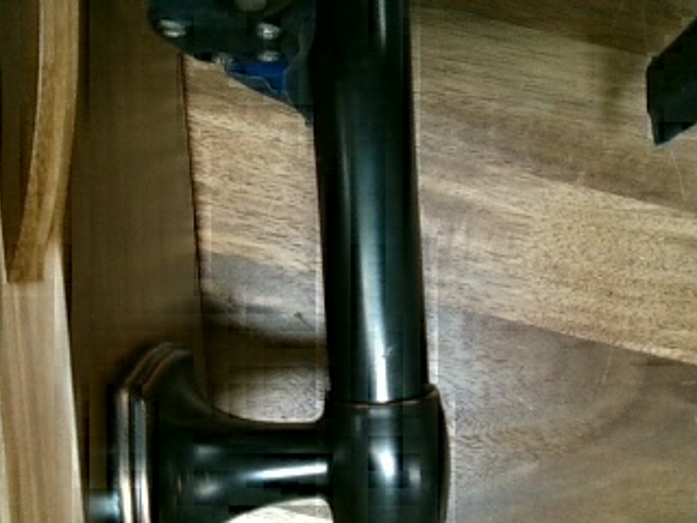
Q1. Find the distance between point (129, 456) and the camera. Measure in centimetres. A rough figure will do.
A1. Estimated at 14 cm.

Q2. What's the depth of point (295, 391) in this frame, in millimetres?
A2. That's 208 mm.

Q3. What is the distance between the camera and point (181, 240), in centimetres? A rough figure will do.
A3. Maybe 19 cm.

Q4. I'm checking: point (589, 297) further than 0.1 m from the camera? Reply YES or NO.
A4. YES

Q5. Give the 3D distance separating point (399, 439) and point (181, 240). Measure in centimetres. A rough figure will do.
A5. My estimate is 9 cm.

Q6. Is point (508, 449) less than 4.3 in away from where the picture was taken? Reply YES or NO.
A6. NO

